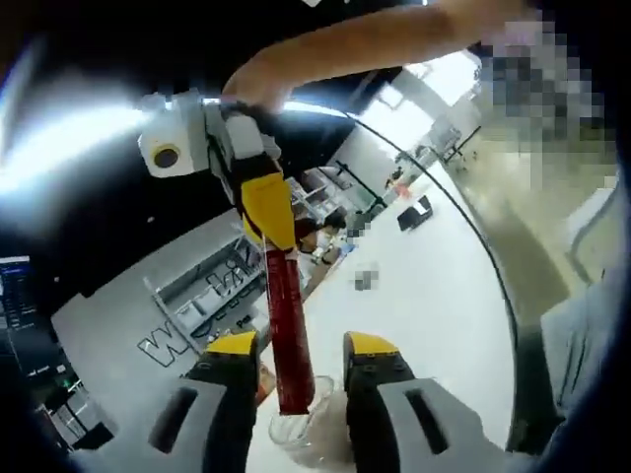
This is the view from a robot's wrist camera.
i need the depth for pixel (296, 360)
[m]
Answer:
0.10
Can you tell how far pixel (373, 96) is from the camera? [m]
Answer:
4.32
In terms of distance from the camera, does pixel (137, 273) exceed pixel (465, 365)?
Answer:
yes
Report the depth value at pixel (422, 125). [m]
Answer:
3.95
